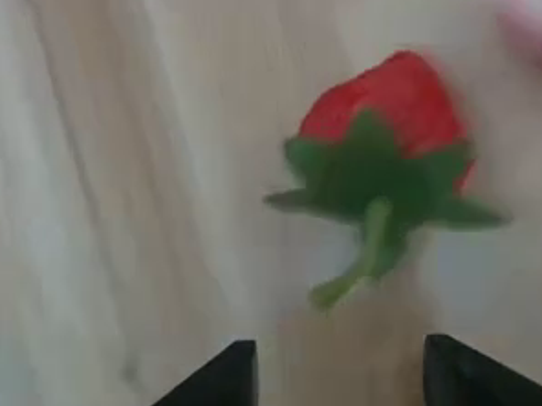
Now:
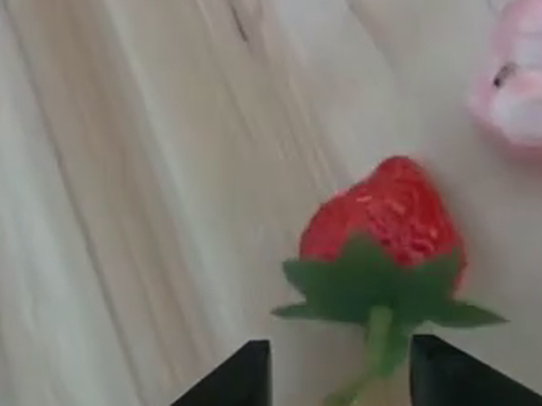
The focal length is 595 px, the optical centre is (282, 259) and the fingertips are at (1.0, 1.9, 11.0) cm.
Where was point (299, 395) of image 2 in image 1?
[284, 290]
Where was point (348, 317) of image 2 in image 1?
[344, 209]
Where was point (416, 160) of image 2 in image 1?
[427, 56]
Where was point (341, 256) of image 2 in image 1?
[344, 139]
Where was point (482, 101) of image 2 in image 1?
out of view
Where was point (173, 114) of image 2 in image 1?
out of view
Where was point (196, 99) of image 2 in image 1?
out of view
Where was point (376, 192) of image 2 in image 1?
[385, 80]
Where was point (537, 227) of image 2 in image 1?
out of view
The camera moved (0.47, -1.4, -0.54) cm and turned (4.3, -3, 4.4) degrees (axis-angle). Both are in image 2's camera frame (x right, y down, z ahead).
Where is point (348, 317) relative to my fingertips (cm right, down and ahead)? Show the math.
Match in image 1: (344, 209)
Lens distortion: small
Corrected for the turn = (344, 209) rotated by (-4.3, 3, -4.4) degrees = (373, 248)
Shift in y = 248 - 317 = -69 px
Pixels from centre = 248 - 259 = -11 px
Depth = (focal length * move down - pixels from centre * move ahead) / shift = (595 * (-1.4) - (-11) * (-0.54)) / (-69) = (-833 - 5.94) / (-69) = -838.94 / (-69) = 12.2 cm
Right of the camera = (x - centre x) * depth / focal length = (348 - 282) * 12.2 / 595 = 1.4 cm
Down from the camera = (y - centre y) * depth / focal length = (317 - 259) * 12.2 / 595 = 1.2 cm
Offset = (right, down, depth) - fingertips = (1.4, 1.2, 12.2) - (1.0, 1.9, 11.0) = (0.4, -0.7, 1.2) cm
Between the fingers? maybe
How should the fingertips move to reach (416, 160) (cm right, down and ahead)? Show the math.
Match in image 1: (427, 56)
Lens distortion: small
Corrected for the turn = (427, 56) rotated by (-4.3, 3, -4.4) degrees = (442, 91)
Shift in y = 91 - 160 = -69 px
Pixels from centre = 91 - 259 = -168 px
Depth = (focal length * move down - pixels from centre * move ahead) / shift = (595 * (-1.4) - (-168) * (-0.54)) / (-69) = (-833 - 90.72) / (-69) = -923.72 / (-69) = 13.4 cm
Right of the camera = (x - centre x) * depth / focal length = (416 - 282) * 13.4 / 595 = 3.0 cm
Down from the camera = (y - centre y) * depth / focal length = (160 - 259) * 13.4 / 595 = -2.2 cm
Offset = (right, down, depth) - fingertips = (3.0, -2.2, 13.4) - (1.0, 1.9, 11.0) = (2.0, -4.1, 2.4) cm
Between the fingers? no
